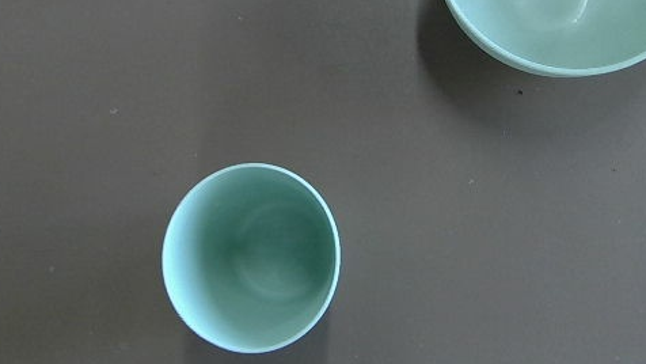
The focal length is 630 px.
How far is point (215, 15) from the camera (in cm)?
37.7
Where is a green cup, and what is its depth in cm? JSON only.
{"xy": [250, 250], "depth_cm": 34.4}
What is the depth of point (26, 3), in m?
0.384
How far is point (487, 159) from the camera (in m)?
0.351
